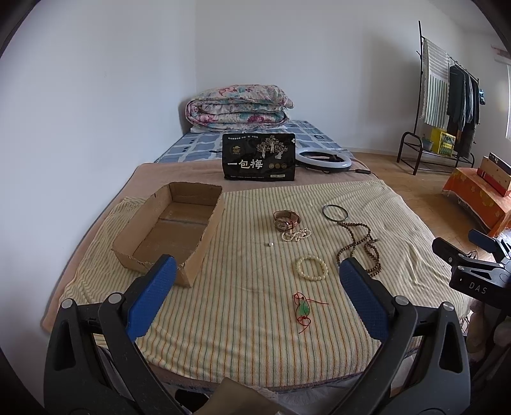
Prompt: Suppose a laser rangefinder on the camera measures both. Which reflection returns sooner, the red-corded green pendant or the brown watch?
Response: The red-corded green pendant

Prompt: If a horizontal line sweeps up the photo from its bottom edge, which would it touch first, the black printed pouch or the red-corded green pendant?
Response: The red-corded green pendant

